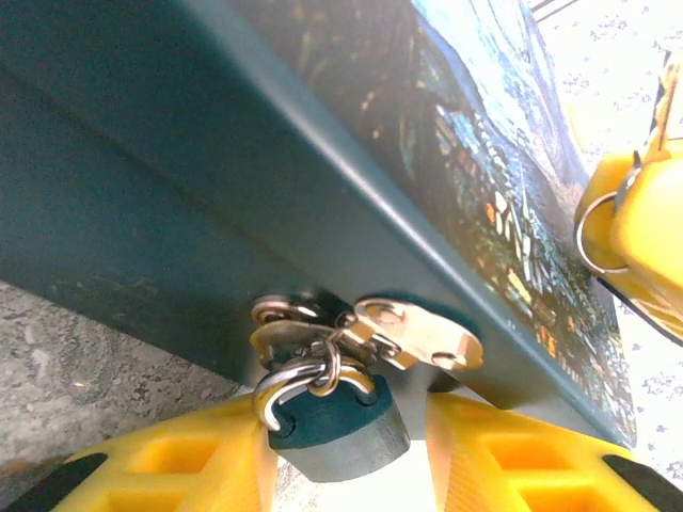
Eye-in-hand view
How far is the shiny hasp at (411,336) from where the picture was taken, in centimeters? 5.7 centimeters or so.
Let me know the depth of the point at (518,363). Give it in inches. Estimated at 2.4 inches.
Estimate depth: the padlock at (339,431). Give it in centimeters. Roughly 7.1 centimeters.
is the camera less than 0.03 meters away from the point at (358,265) No.
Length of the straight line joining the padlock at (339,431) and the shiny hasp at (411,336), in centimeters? The distance is about 2.6 centimeters.
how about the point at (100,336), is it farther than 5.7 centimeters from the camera Yes.
